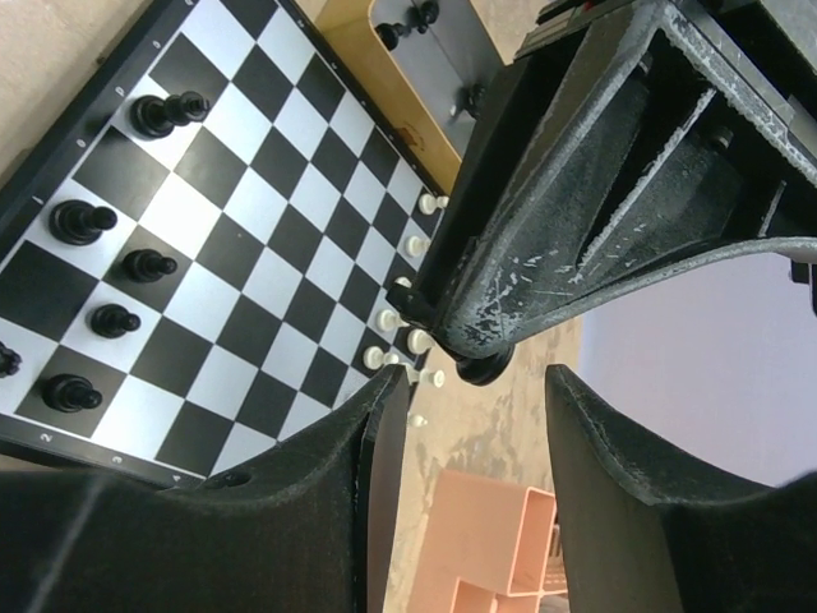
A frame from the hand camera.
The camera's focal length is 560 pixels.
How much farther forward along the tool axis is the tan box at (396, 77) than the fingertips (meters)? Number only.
0.269
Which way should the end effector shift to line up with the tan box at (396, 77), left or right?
left
